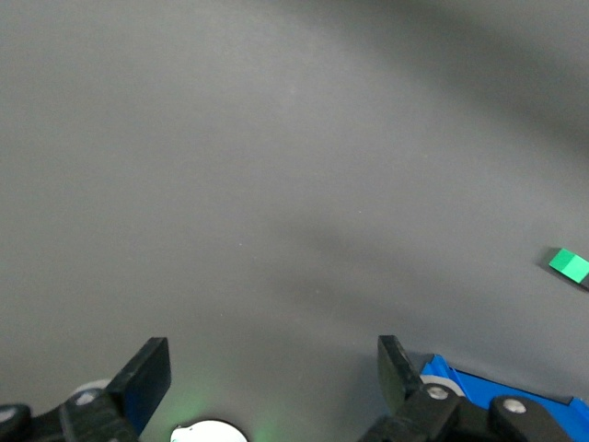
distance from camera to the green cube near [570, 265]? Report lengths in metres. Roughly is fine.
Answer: 0.59 m
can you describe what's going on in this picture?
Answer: a robot gripper's two black fingers reach in from the bottom edge over a plain grey surface. a small green block sits near the right edge, and there's something bright blue by the right finger. a white rounded object is partly visible at the bottom between the fingers.
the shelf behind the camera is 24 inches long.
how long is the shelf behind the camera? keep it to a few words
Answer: 24 inches
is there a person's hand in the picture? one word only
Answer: no
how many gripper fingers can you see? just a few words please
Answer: two fingers
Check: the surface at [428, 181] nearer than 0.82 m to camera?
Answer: Yes
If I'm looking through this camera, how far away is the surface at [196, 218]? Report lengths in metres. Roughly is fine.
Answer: 0.62 m
